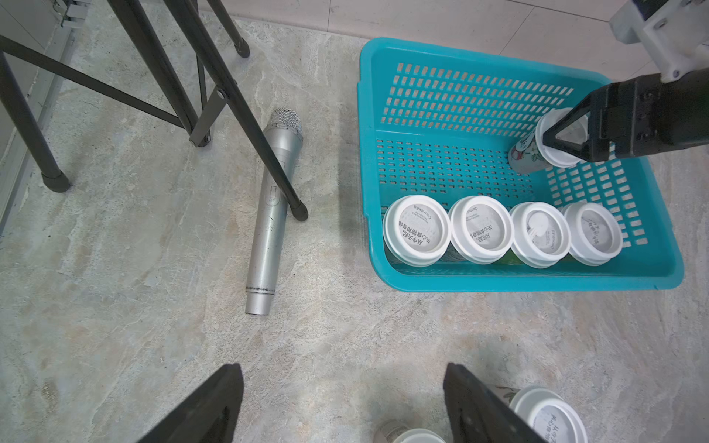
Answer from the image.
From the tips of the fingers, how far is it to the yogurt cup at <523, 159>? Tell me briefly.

The gap from the gripper tips to the yogurt cup at <523, 159> is around 15.9 inches.

